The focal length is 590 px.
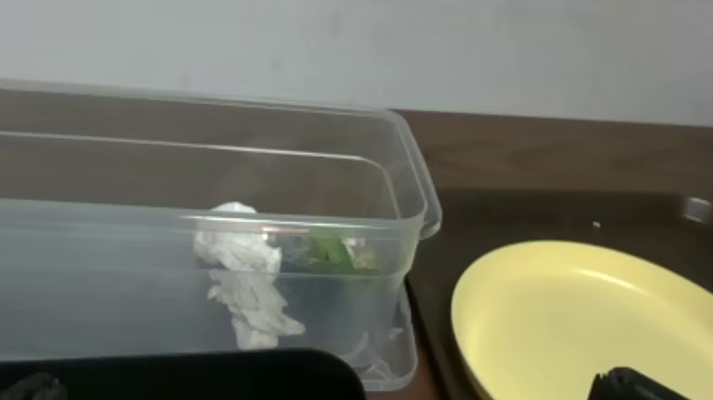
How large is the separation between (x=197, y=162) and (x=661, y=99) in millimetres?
532

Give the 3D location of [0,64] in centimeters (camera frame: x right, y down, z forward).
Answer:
(-33.8, -12.9, 54.0)

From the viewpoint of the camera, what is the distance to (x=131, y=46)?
1.805 feet

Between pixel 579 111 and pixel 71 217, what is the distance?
1.849ft

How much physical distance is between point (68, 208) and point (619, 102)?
0.595m

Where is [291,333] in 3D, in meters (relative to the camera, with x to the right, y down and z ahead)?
(-0.032, 0.066, 0.291)

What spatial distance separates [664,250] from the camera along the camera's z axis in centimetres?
45.2

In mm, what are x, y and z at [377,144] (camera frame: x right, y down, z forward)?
(12, -33, 354)

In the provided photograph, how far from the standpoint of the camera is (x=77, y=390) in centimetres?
24.6

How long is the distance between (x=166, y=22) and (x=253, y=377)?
0.395m

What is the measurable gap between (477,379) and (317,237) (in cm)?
12.0

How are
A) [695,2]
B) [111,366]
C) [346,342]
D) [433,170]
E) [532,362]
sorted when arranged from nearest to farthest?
1. [111,366]
2. [346,342]
3. [532,362]
4. [433,170]
5. [695,2]

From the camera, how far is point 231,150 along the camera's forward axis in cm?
36.2

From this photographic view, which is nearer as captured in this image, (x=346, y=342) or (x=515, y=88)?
(x=346, y=342)

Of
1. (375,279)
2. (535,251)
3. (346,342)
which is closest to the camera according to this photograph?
(375,279)

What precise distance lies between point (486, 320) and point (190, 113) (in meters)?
0.214

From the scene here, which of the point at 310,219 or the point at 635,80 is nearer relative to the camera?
the point at 310,219

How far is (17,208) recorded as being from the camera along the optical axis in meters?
0.227

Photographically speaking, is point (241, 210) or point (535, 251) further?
point (535, 251)

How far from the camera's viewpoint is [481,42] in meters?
0.599

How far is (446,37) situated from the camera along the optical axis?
59.0 cm

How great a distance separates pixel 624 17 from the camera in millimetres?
606

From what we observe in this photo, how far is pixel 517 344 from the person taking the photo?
342 millimetres
